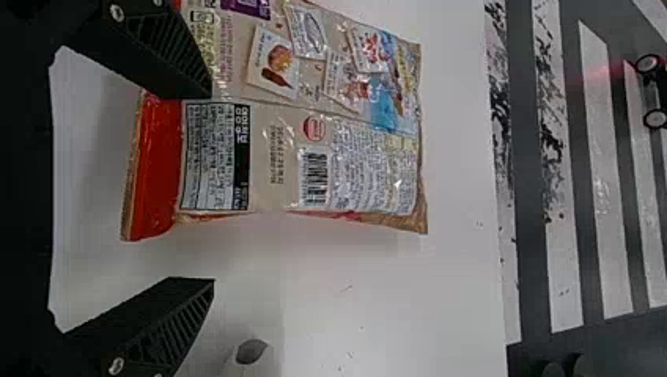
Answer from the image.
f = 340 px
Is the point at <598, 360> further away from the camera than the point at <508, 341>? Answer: Yes
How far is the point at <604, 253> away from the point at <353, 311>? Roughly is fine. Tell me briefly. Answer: Estimated: 291 centimeters.
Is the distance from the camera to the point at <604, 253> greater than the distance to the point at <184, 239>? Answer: Yes
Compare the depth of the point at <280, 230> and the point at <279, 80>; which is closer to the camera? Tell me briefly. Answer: The point at <279, 80>.
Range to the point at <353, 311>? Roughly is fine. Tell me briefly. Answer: About 27 centimeters.
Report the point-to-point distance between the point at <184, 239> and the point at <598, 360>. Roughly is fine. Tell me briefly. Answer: Somewhere around 287 centimeters.
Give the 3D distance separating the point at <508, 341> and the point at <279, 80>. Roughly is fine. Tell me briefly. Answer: It comes to 189 centimeters.
